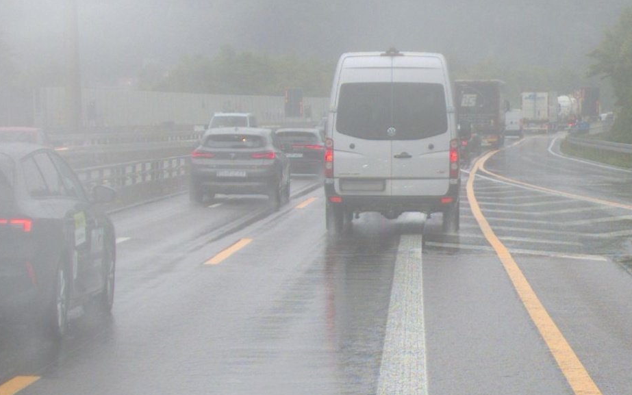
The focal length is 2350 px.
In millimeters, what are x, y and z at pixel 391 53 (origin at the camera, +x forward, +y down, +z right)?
(33300, -2041, 1074)

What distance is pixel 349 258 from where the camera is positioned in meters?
33.3

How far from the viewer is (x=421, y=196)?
33132 mm

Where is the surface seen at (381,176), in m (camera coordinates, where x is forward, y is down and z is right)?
(33.24, -0.29, 0.92)

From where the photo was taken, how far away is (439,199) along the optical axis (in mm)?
33276

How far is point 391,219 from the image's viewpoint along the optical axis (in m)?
33.3

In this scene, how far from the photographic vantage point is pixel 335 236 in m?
33.6

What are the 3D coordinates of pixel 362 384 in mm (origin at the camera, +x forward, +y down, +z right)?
(33226, 2621, 662)

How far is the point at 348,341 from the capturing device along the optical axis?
33.2 m

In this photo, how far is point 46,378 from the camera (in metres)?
15.4

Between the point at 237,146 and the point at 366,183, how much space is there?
41.4ft

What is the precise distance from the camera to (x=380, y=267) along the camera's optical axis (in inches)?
1309

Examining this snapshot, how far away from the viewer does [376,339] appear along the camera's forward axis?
33.3 m
